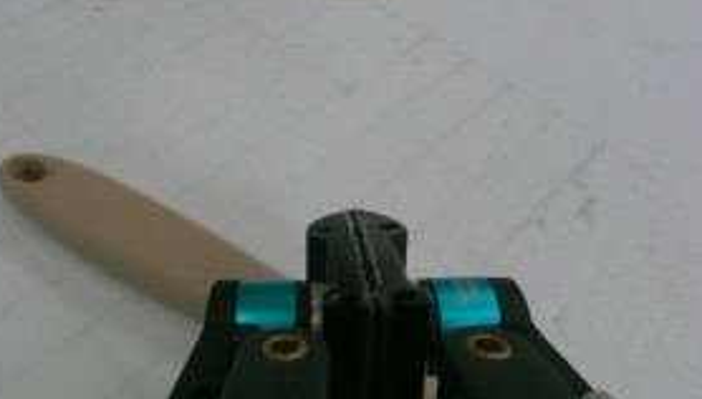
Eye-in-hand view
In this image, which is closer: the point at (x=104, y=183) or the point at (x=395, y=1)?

the point at (x=104, y=183)

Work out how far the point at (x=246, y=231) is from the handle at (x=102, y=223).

about 0.041 m

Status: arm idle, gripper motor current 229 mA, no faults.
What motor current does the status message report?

229 mA

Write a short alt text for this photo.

A black gripper with teal bands in front of a beige handle on a pale, lined surface.

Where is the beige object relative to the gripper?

The beige object lies on the pale surface, to the left of the gripper's closed jaws and partly behind it.

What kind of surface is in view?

It is a pale, whitish surface with faint grid lines and some scuff marks.

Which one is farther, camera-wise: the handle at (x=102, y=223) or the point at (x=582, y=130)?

the point at (x=582, y=130)

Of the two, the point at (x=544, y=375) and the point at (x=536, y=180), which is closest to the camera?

the point at (x=544, y=375)

